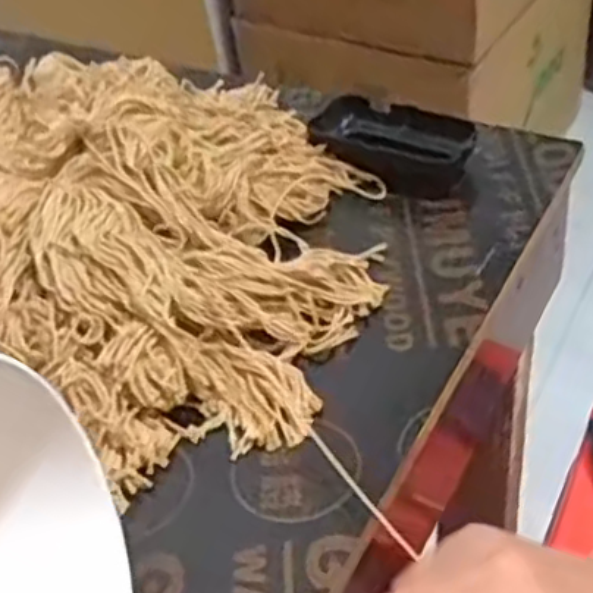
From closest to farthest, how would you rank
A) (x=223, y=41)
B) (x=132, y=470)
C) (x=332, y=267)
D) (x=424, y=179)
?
(x=132, y=470)
(x=332, y=267)
(x=424, y=179)
(x=223, y=41)

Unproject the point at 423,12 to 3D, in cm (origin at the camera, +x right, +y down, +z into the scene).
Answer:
(20.2, -43.5, 141.1)

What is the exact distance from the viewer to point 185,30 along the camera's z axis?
5.258 feet

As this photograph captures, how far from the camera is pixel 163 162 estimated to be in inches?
20.99

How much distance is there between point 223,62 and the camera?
1.615 metres

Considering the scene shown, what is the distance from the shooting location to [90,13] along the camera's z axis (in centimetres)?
161.1

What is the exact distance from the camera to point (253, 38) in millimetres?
1570

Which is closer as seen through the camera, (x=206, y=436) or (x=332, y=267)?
(x=206, y=436)

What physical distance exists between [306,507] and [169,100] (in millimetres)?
313

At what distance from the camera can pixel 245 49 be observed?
5.223ft

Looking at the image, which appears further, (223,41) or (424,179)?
(223,41)

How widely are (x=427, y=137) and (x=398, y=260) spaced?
0.365 feet

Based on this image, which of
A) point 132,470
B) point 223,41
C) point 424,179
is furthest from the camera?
point 223,41

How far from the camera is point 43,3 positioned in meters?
1.594

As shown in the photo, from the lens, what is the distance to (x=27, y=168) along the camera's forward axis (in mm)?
521

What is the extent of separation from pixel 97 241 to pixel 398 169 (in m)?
0.213

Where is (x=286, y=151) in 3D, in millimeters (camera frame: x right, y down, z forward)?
(-4, -89, 571)

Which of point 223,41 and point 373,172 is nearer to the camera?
point 373,172

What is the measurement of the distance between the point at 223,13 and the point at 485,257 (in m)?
1.138

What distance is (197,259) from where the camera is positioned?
490 mm

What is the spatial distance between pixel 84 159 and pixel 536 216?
0.275 metres

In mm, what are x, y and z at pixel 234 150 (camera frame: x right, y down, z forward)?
(-36, -86, 545)

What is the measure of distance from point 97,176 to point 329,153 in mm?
155
